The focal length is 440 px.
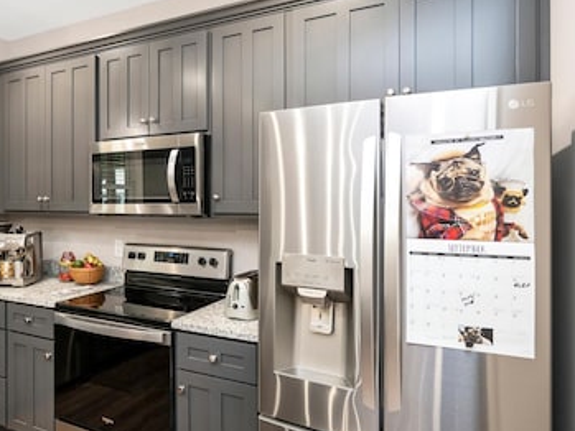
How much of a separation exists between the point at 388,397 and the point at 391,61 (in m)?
1.42

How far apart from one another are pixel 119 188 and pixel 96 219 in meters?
0.64

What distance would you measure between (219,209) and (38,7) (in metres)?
1.99

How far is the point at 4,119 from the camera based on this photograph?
2960mm

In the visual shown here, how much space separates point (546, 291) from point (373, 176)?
22.1 inches

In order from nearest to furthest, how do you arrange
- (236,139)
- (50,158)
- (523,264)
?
1. (523,264)
2. (236,139)
3. (50,158)

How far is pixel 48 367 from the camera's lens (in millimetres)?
2267

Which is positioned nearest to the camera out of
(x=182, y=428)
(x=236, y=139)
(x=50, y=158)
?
(x=182, y=428)

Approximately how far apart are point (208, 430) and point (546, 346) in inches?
52.3

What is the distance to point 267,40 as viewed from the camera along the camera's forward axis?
2.30 meters

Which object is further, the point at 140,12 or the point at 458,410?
the point at 140,12

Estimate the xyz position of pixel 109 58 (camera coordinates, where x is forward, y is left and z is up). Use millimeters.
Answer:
(2637, 1110, 971)

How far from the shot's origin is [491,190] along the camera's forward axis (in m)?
1.40

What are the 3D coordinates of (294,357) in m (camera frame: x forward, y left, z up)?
(1.64, -0.01, -0.53)

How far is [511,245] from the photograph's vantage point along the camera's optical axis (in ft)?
4.52

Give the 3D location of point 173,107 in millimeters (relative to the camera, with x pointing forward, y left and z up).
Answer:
(2466, 657, 608)

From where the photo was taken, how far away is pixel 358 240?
4.91 feet

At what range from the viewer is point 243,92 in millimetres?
2332

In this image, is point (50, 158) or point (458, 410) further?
point (50, 158)

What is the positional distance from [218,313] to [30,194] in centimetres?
174

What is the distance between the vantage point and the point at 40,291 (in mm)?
2520

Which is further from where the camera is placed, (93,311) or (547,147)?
(93,311)

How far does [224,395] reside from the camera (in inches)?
73.9
